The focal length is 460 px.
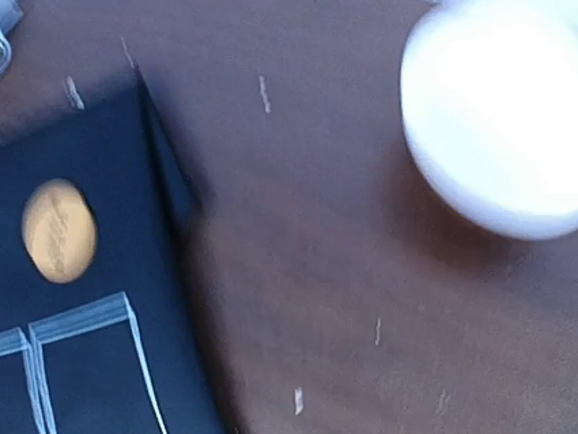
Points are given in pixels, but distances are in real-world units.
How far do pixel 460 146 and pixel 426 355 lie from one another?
100 millimetres

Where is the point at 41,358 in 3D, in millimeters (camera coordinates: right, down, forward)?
(-135, 79, 221)

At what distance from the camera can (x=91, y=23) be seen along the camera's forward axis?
0.295 m

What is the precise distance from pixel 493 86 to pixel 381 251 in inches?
3.80

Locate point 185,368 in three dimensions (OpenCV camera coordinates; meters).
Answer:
(-0.049, 0.073, 0.210)

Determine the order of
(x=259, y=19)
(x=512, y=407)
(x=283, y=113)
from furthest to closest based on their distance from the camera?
(x=259, y=19) > (x=283, y=113) > (x=512, y=407)

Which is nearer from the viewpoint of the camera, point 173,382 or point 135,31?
point 173,382

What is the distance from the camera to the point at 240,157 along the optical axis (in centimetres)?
25.0

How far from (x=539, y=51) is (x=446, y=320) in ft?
0.463

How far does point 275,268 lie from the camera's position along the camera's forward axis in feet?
0.756

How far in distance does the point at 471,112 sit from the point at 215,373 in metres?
0.170

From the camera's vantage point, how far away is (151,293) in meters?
0.224

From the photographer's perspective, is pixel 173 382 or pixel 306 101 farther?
pixel 306 101

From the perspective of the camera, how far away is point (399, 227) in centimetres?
23.0

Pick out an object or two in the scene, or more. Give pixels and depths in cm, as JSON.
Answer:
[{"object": "white bowl", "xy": [510, 117], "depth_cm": 18.9}, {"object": "orange disc", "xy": [60, 229], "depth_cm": 23.6}]

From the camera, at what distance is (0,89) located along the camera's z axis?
28.9 centimetres

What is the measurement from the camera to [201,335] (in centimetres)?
22.3

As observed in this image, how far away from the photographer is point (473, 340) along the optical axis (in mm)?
210
